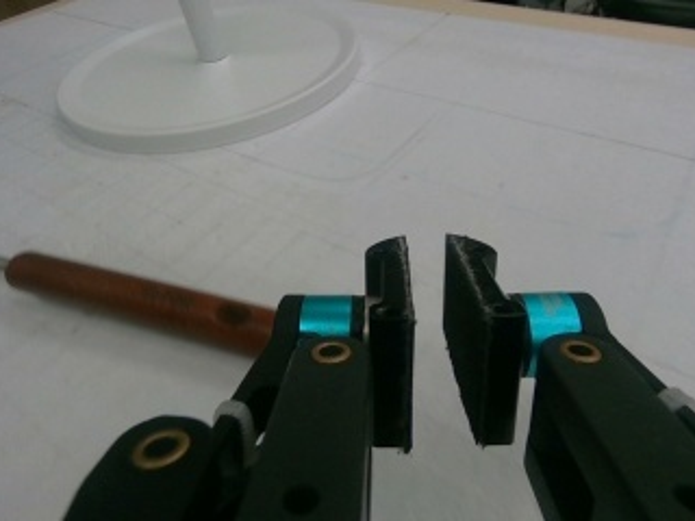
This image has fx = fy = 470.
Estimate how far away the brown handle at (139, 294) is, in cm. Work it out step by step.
Real size ~ 1.4 cm
Endpoints: (133, 318), (143, 281)
Size in pixels = sqrt((143 - 133)**2 + (318 - 281)**2) = 38 px
Distance from the camera = focal length * real size / size in pixels = 470 * 1.4 / 38 = 17.3 cm
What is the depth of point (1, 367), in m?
0.17
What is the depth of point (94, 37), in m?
0.41
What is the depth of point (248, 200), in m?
0.23
